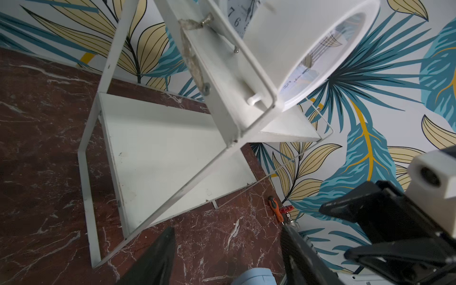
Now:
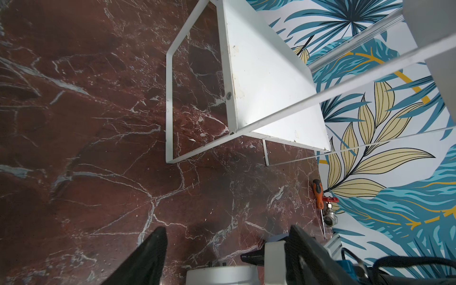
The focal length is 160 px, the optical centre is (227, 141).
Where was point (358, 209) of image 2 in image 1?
[312, 206]
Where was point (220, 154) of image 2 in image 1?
[160, 224]
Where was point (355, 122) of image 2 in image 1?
hidden
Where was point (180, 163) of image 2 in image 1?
[111, 260]
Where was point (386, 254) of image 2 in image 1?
[344, 237]
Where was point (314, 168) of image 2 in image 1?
[267, 185]
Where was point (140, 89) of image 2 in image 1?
[49, 203]
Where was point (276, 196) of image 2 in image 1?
[233, 233]
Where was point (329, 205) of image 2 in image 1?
[288, 215]
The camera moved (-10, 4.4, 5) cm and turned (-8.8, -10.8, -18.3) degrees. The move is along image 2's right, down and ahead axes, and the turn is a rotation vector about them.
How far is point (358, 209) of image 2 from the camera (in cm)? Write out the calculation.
In image 1: (312, 206)
Lens distortion: small, but non-square pixels can throw off triangulation
Depth by eye ≈ 64.0 cm
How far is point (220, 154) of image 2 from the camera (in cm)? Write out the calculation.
In image 1: (160, 224)
Lens distortion: small, but non-square pixels can throw off triangulation
Depth by eye ≈ 34.5 cm
